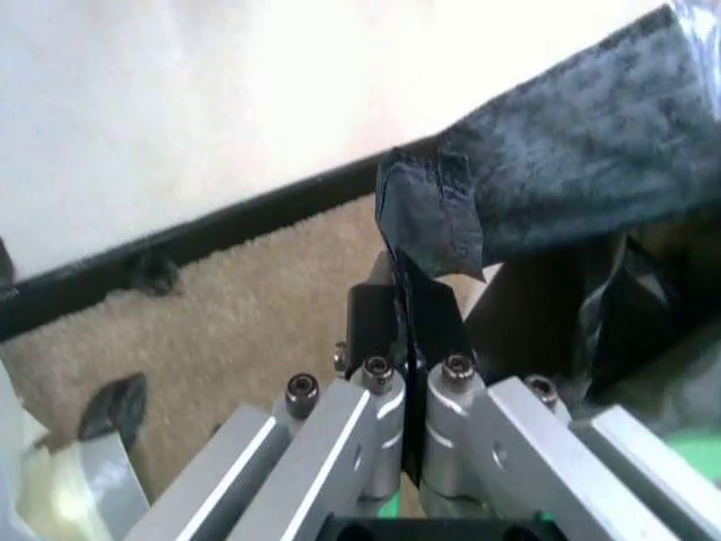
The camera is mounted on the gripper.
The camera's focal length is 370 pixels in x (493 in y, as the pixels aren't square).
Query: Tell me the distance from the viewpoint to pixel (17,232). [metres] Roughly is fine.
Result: 0.36 metres
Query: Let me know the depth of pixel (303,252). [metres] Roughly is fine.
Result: 0.51 metres
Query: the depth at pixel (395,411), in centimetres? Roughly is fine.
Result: 9 centimetres
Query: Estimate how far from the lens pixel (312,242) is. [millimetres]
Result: 524 millimetres
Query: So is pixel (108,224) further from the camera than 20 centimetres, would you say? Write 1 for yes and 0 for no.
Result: 1
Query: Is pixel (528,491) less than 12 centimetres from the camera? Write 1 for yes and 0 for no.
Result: 1
